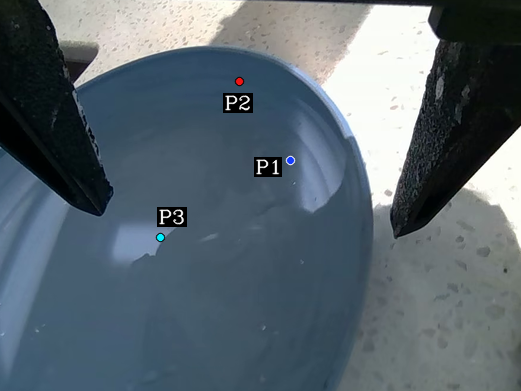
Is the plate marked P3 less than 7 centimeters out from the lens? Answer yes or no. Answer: No
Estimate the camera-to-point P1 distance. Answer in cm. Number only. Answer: 14.4
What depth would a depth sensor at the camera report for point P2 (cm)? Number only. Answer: 16.0
